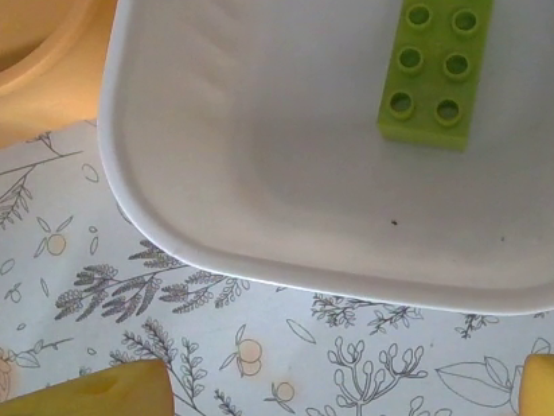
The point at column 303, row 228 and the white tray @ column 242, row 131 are 47 mm apart.
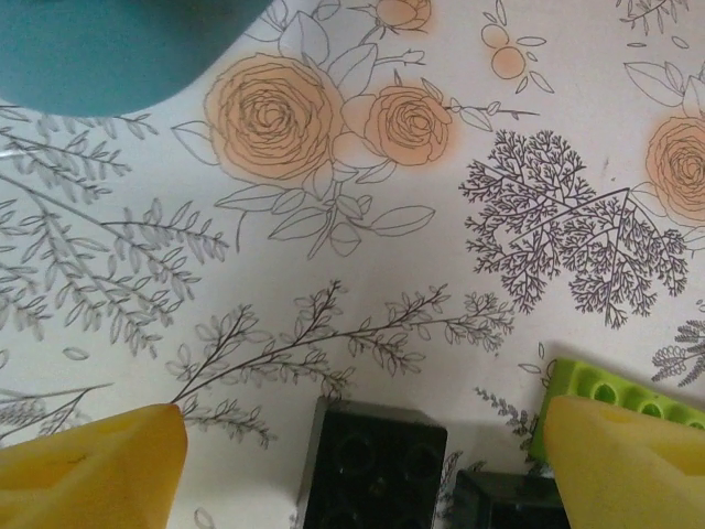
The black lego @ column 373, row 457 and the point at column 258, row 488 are 36 mm apart.
